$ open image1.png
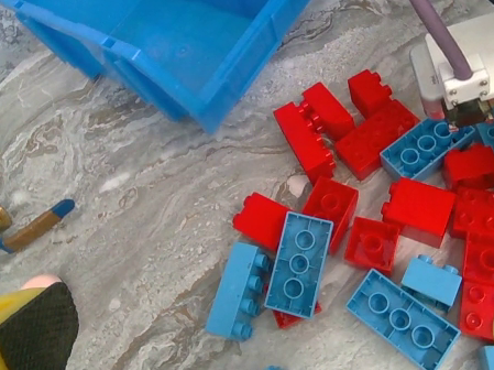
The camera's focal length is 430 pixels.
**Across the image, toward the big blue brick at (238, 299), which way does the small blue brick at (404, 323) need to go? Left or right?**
left

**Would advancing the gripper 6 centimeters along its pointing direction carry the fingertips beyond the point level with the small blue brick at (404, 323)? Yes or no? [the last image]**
no

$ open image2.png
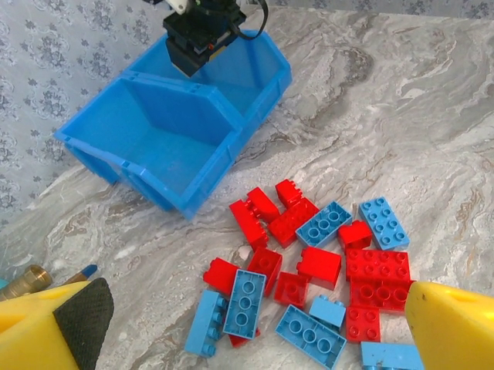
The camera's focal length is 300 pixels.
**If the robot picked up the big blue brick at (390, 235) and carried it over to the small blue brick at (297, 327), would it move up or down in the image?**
down

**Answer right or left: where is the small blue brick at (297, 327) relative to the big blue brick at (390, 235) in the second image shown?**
left

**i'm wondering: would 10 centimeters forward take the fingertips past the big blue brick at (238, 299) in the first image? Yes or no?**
no

